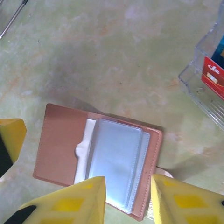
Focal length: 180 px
<question>fingertips—the card holder at (98, 161) distance?</question>
<answer>Approximately 0.144 m</answer>
